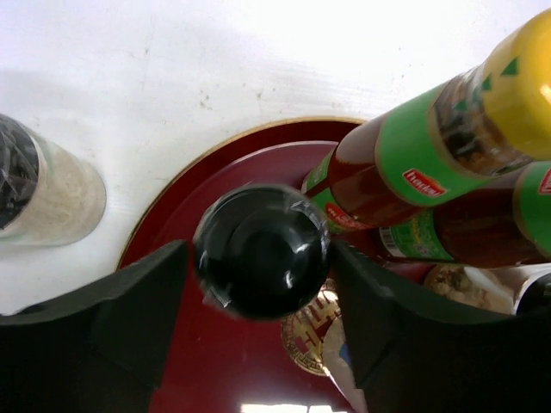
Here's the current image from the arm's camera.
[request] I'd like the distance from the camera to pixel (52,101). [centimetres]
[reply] 24.2 centimetres
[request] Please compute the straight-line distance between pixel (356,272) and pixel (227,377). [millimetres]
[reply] 168 millimetres
